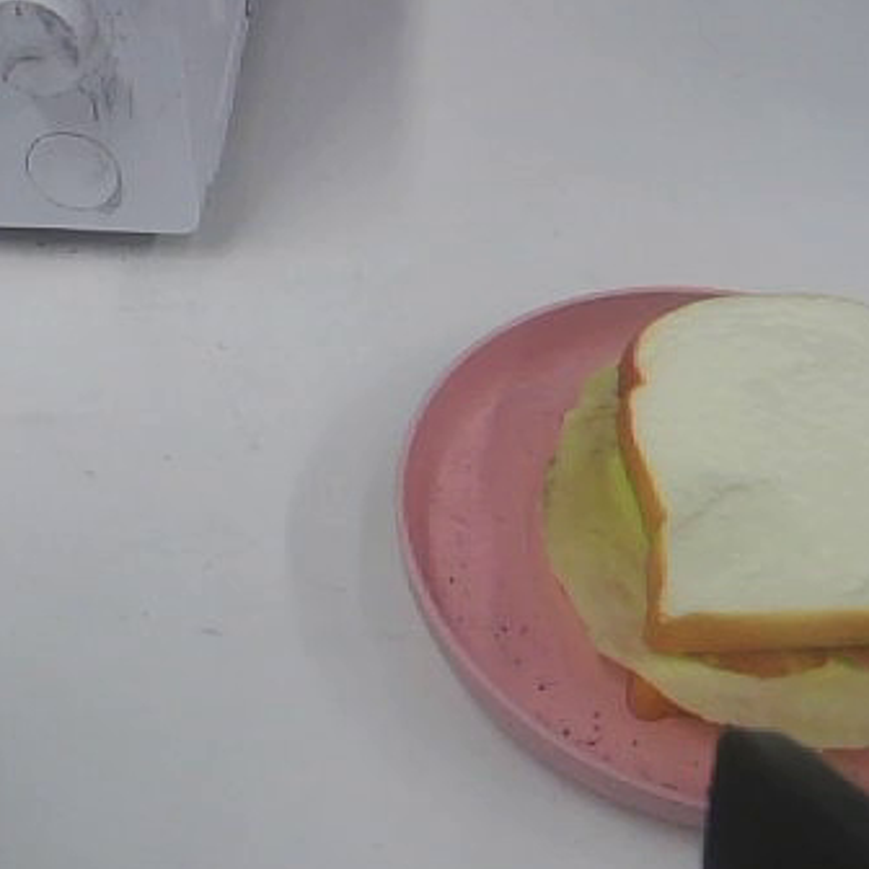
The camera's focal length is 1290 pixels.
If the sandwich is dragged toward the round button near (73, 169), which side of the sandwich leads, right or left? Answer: left
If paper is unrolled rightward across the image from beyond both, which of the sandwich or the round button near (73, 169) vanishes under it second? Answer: the sandwich
